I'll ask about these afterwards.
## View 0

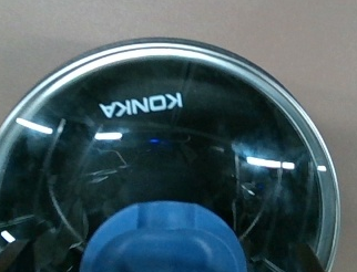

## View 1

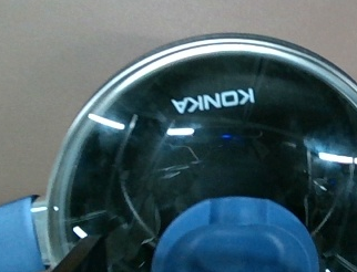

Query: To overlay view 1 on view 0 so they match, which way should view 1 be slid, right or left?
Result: Left.
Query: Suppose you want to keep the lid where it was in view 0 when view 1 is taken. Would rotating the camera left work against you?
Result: Yes.
